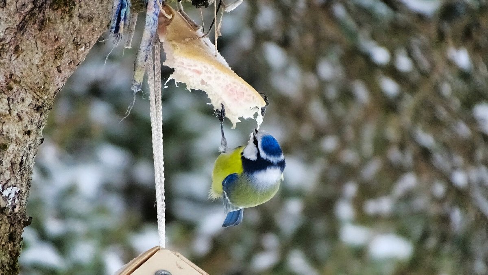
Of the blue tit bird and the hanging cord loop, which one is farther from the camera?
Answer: The blue tit bird.
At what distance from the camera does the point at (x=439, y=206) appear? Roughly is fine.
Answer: About 94 centimeters.
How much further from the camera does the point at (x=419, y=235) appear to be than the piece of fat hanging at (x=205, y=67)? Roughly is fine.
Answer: About 41 centimeters.
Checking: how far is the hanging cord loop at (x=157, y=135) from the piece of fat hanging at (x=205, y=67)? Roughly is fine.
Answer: About 7 centimeters.
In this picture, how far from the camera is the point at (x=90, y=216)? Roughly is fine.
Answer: About 75 centimeters.
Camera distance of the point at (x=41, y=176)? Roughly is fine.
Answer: About 75 centimeters.
